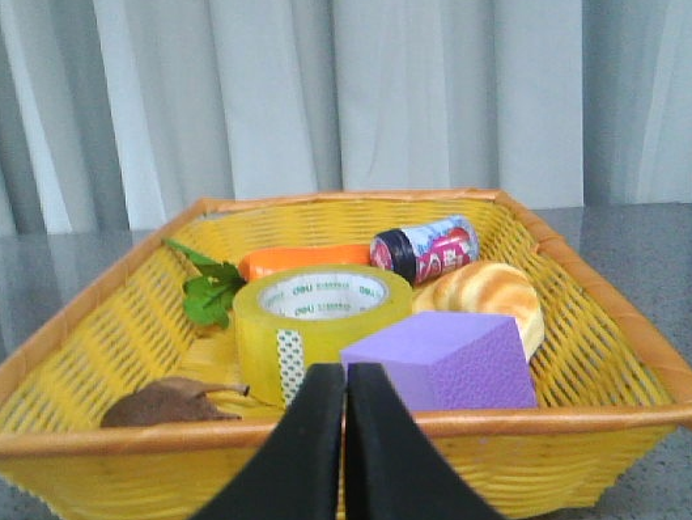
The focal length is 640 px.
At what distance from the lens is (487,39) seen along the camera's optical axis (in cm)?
70.3

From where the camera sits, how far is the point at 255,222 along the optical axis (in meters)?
0.578

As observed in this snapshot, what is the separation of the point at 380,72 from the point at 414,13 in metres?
0.068

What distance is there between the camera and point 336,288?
0.433 m

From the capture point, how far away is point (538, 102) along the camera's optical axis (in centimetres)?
70.2

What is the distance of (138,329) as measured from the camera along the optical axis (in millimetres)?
388

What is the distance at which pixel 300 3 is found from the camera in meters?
0.695

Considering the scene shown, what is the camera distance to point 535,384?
35.5cm

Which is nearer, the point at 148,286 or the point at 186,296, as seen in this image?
the point at 148,286

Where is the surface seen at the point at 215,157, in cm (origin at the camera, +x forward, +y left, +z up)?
(78.0, 15.9, 12.4)

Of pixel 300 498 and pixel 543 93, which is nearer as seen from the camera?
pixel 300 498

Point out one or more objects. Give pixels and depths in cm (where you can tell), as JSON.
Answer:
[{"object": "purple block", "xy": [448, 362], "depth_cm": 25.6}, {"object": "basket", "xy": [221, 480]}]

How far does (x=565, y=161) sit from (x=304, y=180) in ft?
0.974

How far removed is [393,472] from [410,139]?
673 millimetres

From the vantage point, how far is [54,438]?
0.720 feet

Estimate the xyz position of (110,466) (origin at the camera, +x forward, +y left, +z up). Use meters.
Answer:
(0.229, 0.083, -0.072)

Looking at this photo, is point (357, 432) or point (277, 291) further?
point (277, 291)

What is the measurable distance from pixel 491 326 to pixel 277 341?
122 mm
